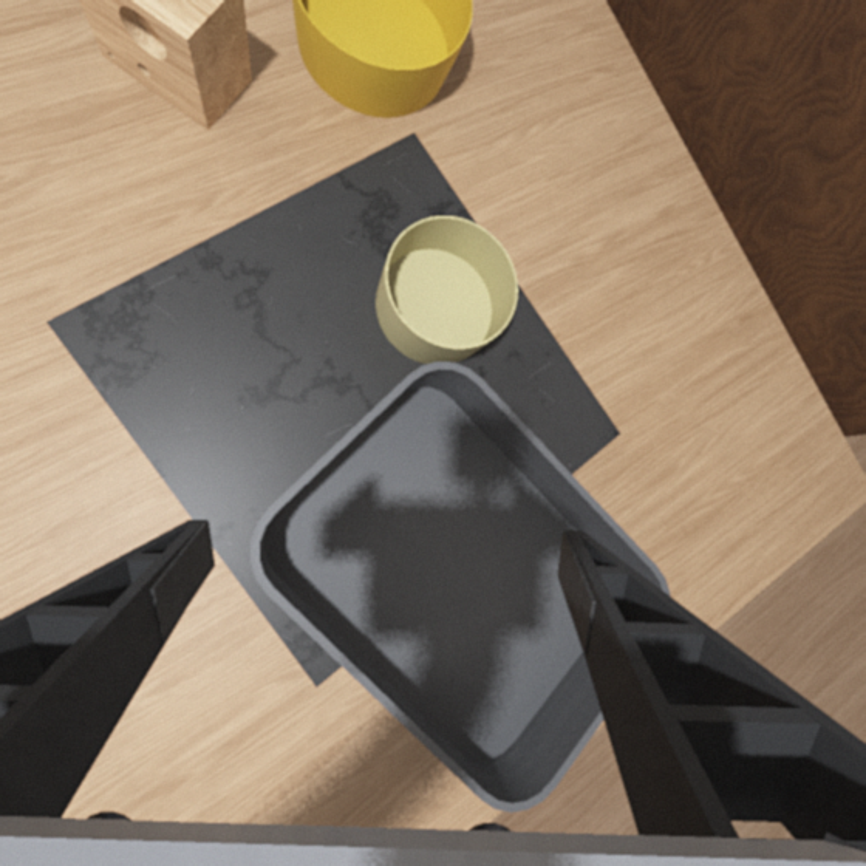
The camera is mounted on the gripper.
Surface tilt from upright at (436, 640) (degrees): 90
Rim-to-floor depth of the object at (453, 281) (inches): 1.9
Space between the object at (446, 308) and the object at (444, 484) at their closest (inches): 0.5
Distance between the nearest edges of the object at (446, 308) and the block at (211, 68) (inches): 6.8
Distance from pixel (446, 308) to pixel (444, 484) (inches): 5.8
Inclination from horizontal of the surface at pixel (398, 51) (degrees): 0
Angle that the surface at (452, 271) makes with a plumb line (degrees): 90
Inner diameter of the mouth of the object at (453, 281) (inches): 3.9
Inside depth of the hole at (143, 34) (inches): 0.5
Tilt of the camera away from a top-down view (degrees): 16
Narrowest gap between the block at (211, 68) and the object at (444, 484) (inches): 9.9
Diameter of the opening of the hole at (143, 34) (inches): 1.3
